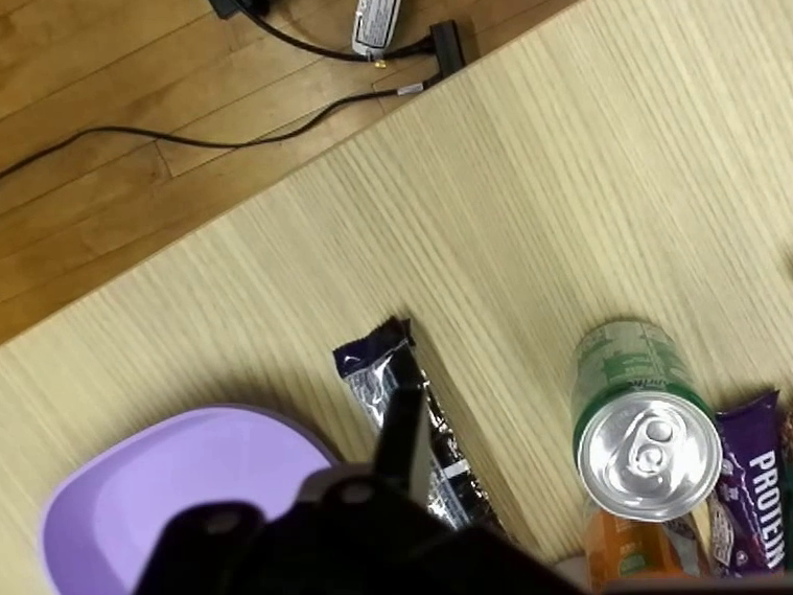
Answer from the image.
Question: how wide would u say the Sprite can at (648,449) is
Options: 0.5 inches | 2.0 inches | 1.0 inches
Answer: 2.0 inches

